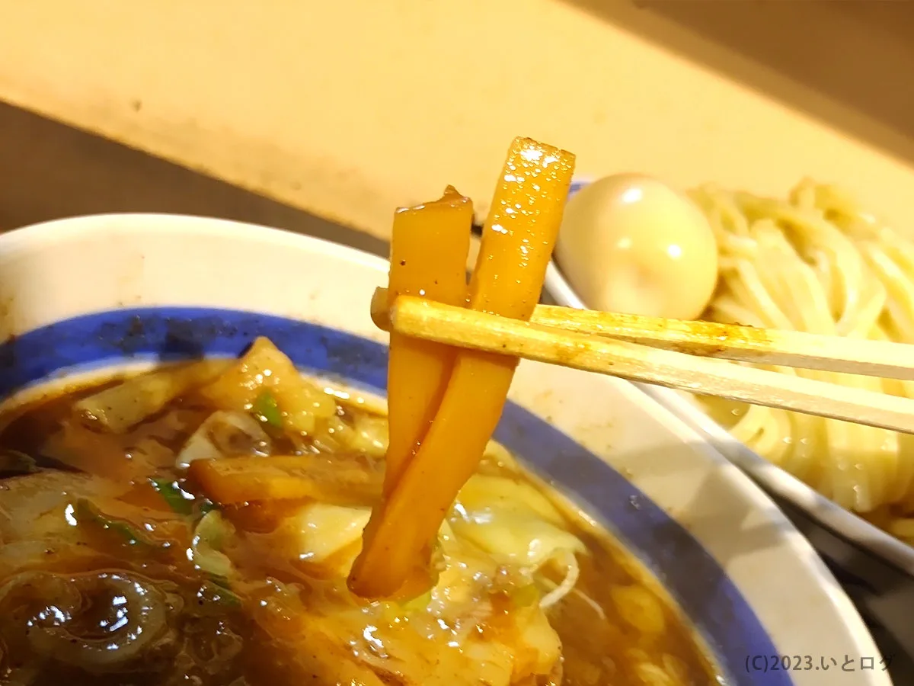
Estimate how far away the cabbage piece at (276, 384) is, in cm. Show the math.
Opposite edges: (234, 361), (315, 434)
True size ≈ 2.2 cm
Size in pixels = √((315 − 234)² + (434 − 361)²) = 109 px
Focal length ≈ 780 px
Depth = focal length × true size ÷ size in pixels = 780 × 2.2 ÷ 109 = 15.7 cm
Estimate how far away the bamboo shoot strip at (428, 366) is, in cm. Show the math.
Opposite edges: (411, 206), (388, 496)
True size ≈ 3.8 cm
Size in pixels = √((411 − 388)² + (496 − 206)²) = 291 px
Depth = focal length × true size ÷ size in pixels = 780 × 3.8 ÷ 291 = 10.2 cm
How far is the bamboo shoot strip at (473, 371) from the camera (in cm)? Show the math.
Opposite edges: (554, 148), (386, 596)
True size ≈ 6.5 cm
Size in pixels = √((554 − 386)² + (596 − 148)²) = 478 px
Depth = focal length × true size ÷ size in pixels = 780 × 6.5 ÷ 478 = 10.6 cm
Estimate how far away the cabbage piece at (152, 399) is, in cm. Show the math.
Opposite edges: (85, 424), (231, 359)
True size ≈ 3.0 cm
Size in pixels = √((231 − 85)² + (424 − 359)²) = 160 px
Depth = focal length × true size ÷ size in pixels = 780 × 3.0 ÷ 160 = 14.6 cm
